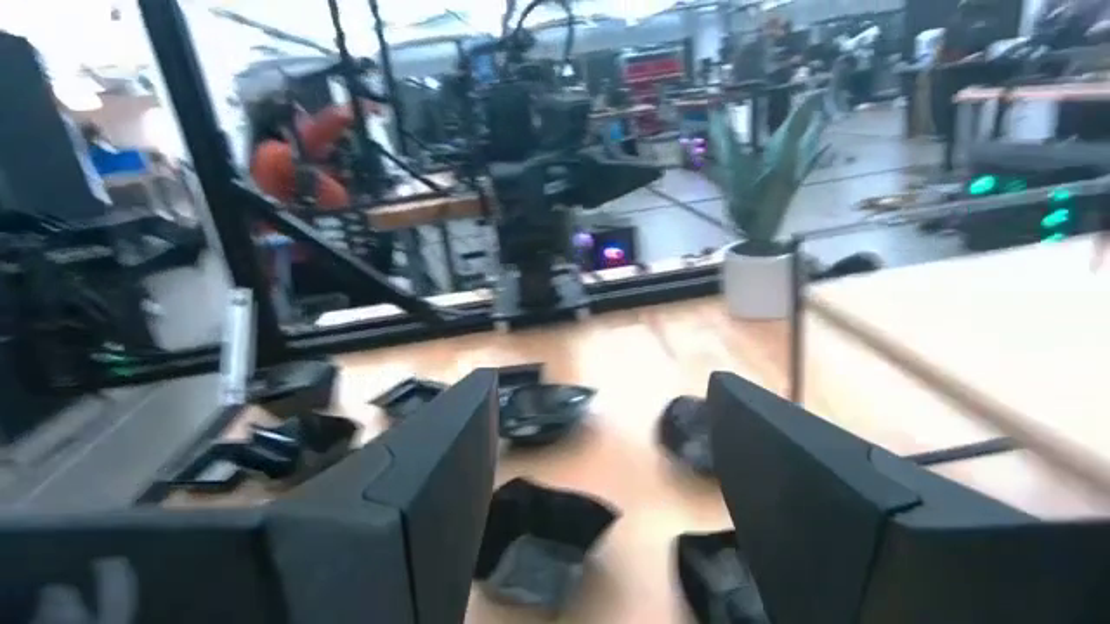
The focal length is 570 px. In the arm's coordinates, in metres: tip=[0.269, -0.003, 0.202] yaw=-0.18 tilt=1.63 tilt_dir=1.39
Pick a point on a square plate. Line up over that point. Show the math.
Square plate: pixel (547, 527)
Going straight down, the gripper lands: below the picture
Error right in the picture ≈ -0.040 m
Error up in the picture ≈ 0.213 m
Picture right, in the arm's axes = (cos(yaw), sin(yaw)) = (cos(-0.18), sin(-0.18)) = (0.984, -0.179)
Picture up, in the arm's axes = (-sin(yaw), cos(yaw)) = (0.179, 0.984)
Move = error right × picture right + error up × picture up = -0.040 × (0.984, -0.179) + 0.213 × (0.179, 0.984) = (-0.001, 0.217) m
New position = tip + move = (0.269, -0.003) + (-0.001, 0.217) = (0.268, 0.214) m
Distance to move = √((-0.001)² + 0.217²) = 0.217 m
Already lined up (within 0.02 m)? 0.217 ≥ 0.02, so no
